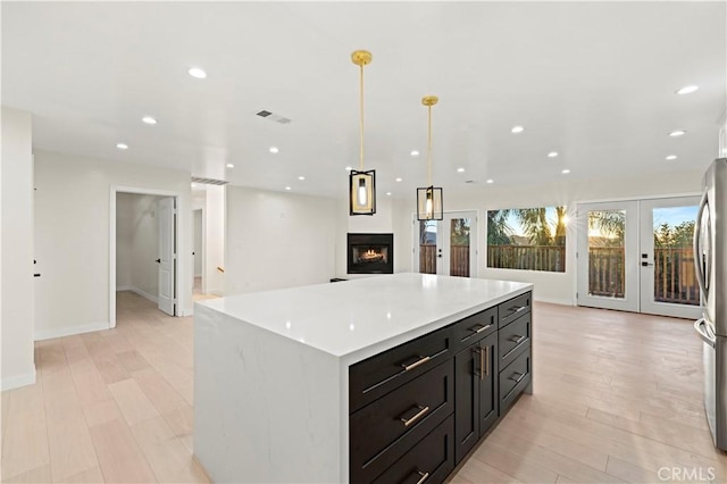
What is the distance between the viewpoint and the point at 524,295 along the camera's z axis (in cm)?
265

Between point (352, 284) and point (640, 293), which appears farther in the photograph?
point (640, 293)

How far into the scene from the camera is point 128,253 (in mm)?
7992

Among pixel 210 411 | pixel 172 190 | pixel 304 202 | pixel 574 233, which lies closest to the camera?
pixel 210 411

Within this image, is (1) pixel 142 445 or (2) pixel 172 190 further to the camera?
(2) pixel 172 190

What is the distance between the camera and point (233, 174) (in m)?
5.66

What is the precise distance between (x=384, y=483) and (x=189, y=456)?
1364 millimetres

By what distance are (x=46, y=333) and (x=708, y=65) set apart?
7.04 m

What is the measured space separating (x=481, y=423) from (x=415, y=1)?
2334mm

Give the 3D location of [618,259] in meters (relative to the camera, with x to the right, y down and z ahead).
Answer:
(4.63, 0.32, 5.94)

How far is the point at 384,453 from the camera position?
49.8 inches

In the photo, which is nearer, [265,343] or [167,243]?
[265,343]

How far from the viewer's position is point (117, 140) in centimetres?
375

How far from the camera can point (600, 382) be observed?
116 inches

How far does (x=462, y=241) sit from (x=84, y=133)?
7.04 m

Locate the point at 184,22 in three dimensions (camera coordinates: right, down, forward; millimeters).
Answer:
(-949, -1166, 1735)

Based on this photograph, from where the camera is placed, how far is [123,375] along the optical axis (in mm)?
3092

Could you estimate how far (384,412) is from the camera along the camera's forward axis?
4.16 ft

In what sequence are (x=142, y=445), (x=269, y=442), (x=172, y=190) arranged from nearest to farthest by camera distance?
(x=269, y=442), (x=142, y=445), (x=172, y=190)

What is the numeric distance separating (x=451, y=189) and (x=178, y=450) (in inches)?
264

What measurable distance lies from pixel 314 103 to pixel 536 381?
318 centimetres

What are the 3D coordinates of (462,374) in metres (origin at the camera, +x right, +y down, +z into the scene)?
(0.54, 0.72, 1.78)

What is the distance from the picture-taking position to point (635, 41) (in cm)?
190
